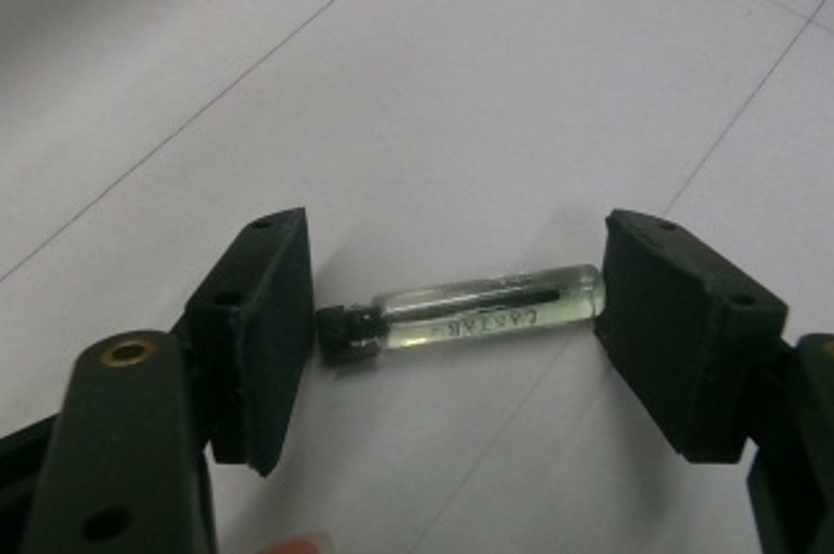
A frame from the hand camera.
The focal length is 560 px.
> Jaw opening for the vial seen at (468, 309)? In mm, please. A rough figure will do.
10 mm
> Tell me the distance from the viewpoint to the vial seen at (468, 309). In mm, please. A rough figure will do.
101 mm
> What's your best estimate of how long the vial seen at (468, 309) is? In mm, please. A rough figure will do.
51 mm
